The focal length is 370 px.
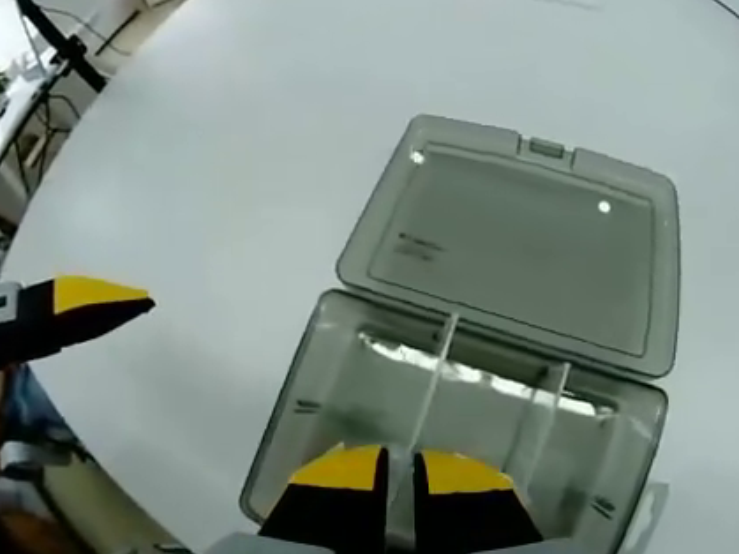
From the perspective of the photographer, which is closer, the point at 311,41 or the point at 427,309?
the point at 427,309

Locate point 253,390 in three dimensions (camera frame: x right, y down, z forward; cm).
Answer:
(-6.9, 6.6, 20.4)

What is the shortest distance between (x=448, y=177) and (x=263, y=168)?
14.6 centimetres

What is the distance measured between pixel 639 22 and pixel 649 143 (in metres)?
0.195

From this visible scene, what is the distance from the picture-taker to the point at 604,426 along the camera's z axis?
148 millimetres

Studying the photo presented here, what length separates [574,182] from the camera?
0.576 feet

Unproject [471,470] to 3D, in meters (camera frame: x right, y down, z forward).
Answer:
(0.027, 0.053, 0.090)

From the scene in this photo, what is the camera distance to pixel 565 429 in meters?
0.154

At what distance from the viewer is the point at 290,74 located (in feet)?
1.009

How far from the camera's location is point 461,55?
263 mm

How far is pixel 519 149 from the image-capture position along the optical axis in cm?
18.7

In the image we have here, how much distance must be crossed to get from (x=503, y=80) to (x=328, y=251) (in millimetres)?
184

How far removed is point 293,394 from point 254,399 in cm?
6.0

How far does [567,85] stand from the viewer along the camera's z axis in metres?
0.228

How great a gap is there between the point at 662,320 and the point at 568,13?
31.8 centimetres

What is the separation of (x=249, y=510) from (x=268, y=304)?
0.400 feet

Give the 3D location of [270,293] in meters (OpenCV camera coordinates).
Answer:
(-0.061, 0.010, 0.225)

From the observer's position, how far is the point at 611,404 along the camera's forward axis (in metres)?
0.149

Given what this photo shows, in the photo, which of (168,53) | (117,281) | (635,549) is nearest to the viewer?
(635,549)

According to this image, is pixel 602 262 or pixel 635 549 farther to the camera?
pixel 602 262

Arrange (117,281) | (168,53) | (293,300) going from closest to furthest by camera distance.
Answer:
(293,300)
(117,281)
(168,53)

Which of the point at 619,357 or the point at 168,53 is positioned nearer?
the point at 619,357

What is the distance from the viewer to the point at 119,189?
323 mm
